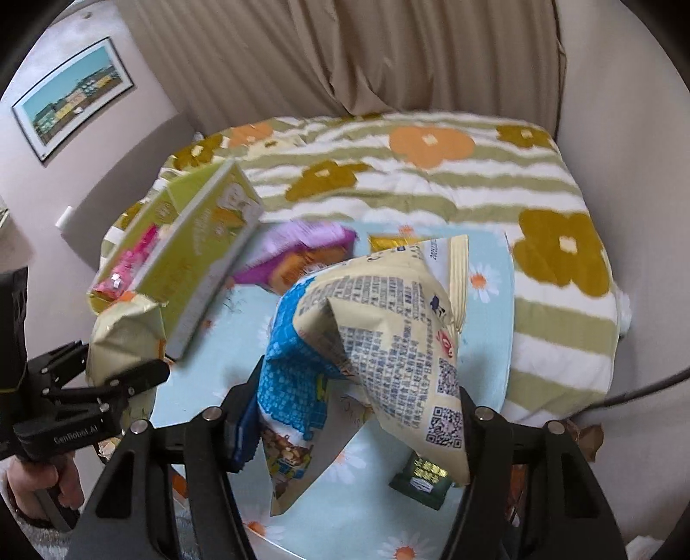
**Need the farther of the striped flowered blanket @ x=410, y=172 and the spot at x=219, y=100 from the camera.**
the spot at x=219, y=100

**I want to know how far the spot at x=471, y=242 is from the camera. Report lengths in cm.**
32.4 cm

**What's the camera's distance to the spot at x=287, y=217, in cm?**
75.9 cm

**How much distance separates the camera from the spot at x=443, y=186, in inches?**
26.3 in

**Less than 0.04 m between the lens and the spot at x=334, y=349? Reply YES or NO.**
NO

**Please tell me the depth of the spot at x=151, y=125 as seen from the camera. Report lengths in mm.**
1104 mm

